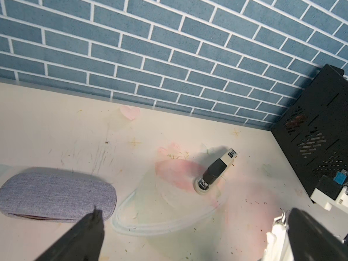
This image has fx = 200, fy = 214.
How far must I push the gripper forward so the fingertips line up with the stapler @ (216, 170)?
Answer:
0.254 metres in the pointing direction.
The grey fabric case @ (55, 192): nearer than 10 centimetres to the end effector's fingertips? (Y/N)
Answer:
N
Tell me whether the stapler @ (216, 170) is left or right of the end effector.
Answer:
Confirmed: right.
